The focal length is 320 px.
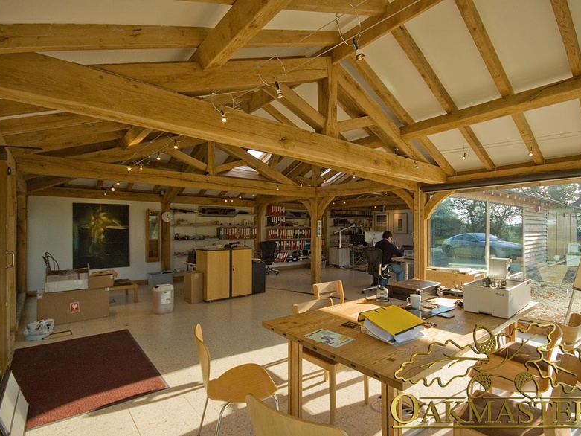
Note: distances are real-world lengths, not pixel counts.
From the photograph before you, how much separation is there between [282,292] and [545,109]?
6.01 m

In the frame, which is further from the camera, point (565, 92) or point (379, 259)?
point (379, 259)

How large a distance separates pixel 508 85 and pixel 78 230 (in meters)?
9.00

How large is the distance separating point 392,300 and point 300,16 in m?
2.78

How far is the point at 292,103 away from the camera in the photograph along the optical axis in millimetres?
3805

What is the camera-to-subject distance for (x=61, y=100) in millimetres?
2217

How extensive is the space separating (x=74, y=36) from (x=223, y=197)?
8.22m

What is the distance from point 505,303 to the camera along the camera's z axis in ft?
7.84

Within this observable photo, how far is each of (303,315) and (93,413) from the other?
200cm

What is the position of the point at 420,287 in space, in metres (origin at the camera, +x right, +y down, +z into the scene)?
(1.22, 0.65, 2.92)

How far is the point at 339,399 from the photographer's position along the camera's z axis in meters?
2.89

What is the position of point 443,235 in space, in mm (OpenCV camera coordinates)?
(3121, 355, 6387)

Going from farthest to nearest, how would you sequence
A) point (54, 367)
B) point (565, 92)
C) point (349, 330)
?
point (54, 367) → point (565, 92) → point (349, 330)

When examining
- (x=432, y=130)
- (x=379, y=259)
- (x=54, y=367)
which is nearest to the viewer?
(x=54, y=367)

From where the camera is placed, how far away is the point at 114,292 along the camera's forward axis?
7632 mm

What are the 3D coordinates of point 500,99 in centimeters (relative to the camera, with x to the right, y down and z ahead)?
(243, -137, 359)

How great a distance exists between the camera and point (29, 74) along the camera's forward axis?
2.13 meters

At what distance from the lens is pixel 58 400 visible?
9.90 ft

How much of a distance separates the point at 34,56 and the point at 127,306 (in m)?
5.25

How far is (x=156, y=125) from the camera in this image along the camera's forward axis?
2690 mm

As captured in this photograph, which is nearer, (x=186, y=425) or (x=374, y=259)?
(x=186, y=425)

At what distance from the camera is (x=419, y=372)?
156cm

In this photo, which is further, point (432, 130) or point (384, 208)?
point (384, 208)
